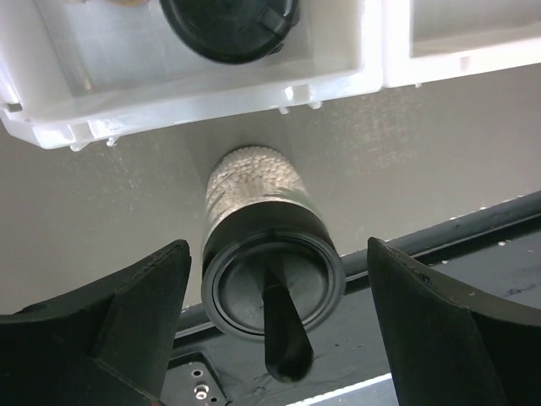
1. Locate a white tray and estimate the distance from the camera (cm).
(211, 93), 13.0 cm
2. Along the viewing direction, how far away is point (187, 321)?
Approx. 28.3 cm
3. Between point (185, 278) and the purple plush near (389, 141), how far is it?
Purple plush not visible
4. Find a black cap. Give the pixel, then the depth in cm.
(272, 278), 13.4 cm
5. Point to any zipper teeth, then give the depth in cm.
Not found
